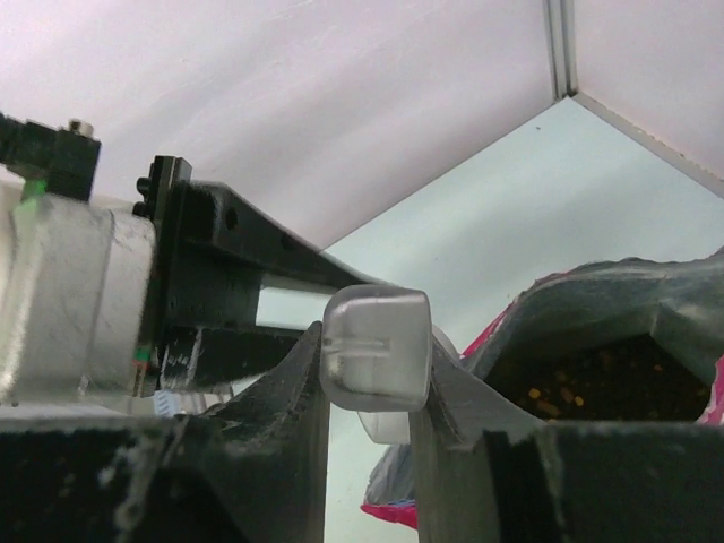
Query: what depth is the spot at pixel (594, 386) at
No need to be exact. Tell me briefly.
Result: 47 centimetres or so.
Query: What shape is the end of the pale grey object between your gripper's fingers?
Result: A square with rounded corners.
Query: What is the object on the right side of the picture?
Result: It is an open bag with a silvery lining and pink on the outside.
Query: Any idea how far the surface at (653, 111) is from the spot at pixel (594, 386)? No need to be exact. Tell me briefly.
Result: About 44 centimetres.
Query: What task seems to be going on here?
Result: You seem to be scooping some of the brown contents out of an open bag with a held tool.
